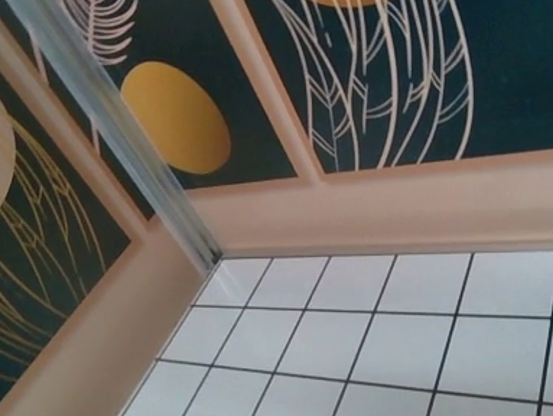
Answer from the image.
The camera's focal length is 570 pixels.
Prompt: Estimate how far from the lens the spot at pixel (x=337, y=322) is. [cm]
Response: Depth: 69.1 centimeters.

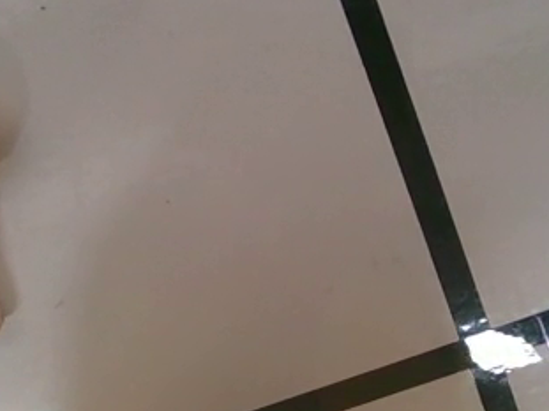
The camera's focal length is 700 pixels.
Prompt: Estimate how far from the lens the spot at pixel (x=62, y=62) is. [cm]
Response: Depth: 8.3 centimeters.

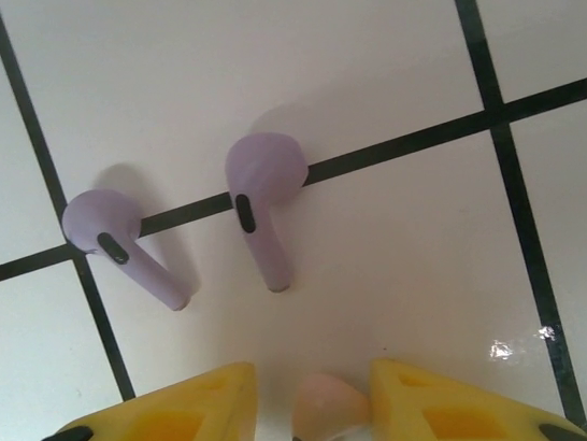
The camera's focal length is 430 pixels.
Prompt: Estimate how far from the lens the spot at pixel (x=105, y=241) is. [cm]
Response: Depth: 8.7 centimeters.

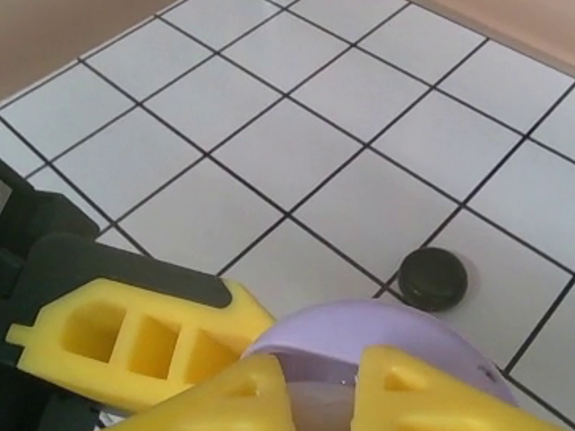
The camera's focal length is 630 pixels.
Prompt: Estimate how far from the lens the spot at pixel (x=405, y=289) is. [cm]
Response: Depth: 44.5 centimeters.

